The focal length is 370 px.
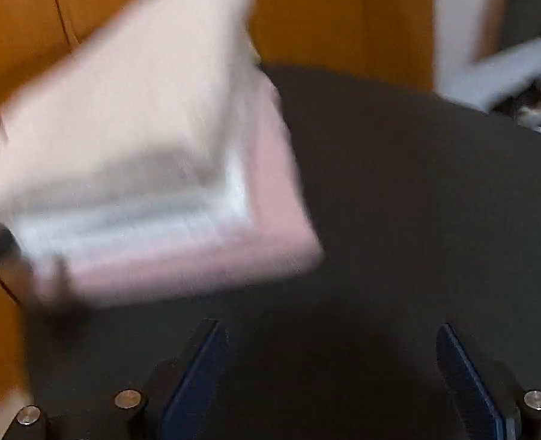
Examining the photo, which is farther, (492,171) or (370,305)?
(492,171)

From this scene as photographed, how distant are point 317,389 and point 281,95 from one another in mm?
367

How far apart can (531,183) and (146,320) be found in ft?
0.982

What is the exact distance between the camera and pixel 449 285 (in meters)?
0.190

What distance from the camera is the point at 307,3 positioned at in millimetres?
800

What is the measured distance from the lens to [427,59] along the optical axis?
116.7cm

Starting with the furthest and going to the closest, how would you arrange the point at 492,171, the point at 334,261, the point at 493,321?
the point at 492,171 → the point at 334,261 → the point at 493,321

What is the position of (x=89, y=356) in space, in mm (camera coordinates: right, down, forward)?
(-118, 85, 204)

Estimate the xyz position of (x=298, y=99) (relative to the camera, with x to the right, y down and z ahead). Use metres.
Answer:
(0.030, -0.145, 0.429)

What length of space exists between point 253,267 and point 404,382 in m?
0.118

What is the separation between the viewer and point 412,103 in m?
0.372

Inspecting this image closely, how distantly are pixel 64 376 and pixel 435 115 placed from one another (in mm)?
396

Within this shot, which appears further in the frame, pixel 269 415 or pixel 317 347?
pixel 317 347

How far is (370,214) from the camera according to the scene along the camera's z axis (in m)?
0.249

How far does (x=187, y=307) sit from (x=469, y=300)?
16.7cm

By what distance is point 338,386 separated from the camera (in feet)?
0.531

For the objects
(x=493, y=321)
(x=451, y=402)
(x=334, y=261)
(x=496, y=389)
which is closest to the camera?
(x=496, y=389)

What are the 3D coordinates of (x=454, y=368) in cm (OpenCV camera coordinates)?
(4.7, 4.0, 8.3)

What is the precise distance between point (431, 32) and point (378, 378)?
51.99 inches

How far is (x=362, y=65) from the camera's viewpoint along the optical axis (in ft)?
3.276

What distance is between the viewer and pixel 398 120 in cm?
34.5

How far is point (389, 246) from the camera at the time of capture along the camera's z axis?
0.223 m

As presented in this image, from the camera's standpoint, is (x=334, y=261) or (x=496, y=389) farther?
(x=334, y=261)
